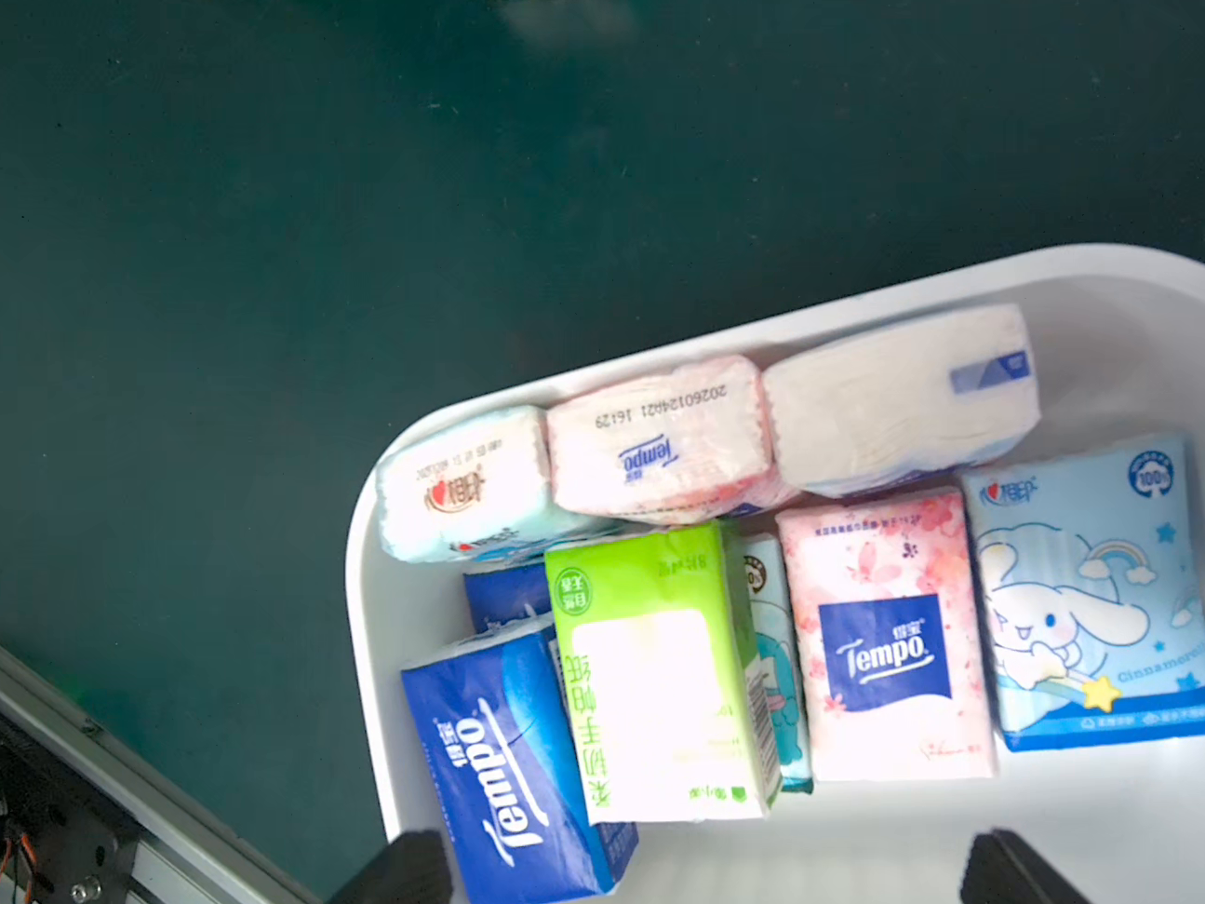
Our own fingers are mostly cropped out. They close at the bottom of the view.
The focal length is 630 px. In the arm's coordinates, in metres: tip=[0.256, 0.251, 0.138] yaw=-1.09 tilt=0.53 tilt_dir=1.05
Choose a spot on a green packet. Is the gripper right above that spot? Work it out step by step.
Green packet: pixel (676, 744)
Going straight down, the gripper lands at: (796, 696)
Error right in the picture ≈ -0.028 m
Error up in the picture ≈ -0.006 m
Picture right, in the arm's axes = (cos(yaw), sin(yaw)) = (cos(-1.09), sin(-1.09)) = (0.462, -0.887)
Picture up, in the arm's axes = (-sin(yaw), cos(yaw)) = (0.887, 0.462)
Move = error right * picture right + error up * picture up = -0.028 * (0.462, -0.887) + (-0.006) * (0.887, 0.462) = (-0.018, 0.022) m
Target = tip + move = (0.256, 0.251) + (-0.018, 0.022) = (0.238, 0.273) m
Length of the move = sqrt((-0.018)^2 + 0.022^2) = 0.028 m
Lined up (within 0.02 m)? 0.028 >= 0.02, so no
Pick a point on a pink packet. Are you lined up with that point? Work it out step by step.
Pink packet: pixel (874, 558)
Going straight down, the gripper lands at: (796, 696)
Error right in the picture ≈ 0.022 m
Error up in the picture ≈ 0.040 m
Picture right, in the arm's axes = (cos(yaw), sin(yaw)) = (cos(-1.09), sin(-1.09)) = (0.462, -0.887)
Picture up, in the arm's axes = (-sin(yaw), cos(yaw)) = (0.887, 0.462)
Move = error right * picture right + error up * picture up = 0.022 * (0.462, -0.887) + 0.040 * (0.887, 0.462) = (0.046, -0.001) m
Target = tip + move = (0.256, 0.251) + (0.046, -0.001) = (0.302, 0.250) m
Length of the move = sqrt(0.046^2 + (-0.001)^2) = 0.046 m
Lined up (within 0.02 m)? 0.046 >= 0.02, so no
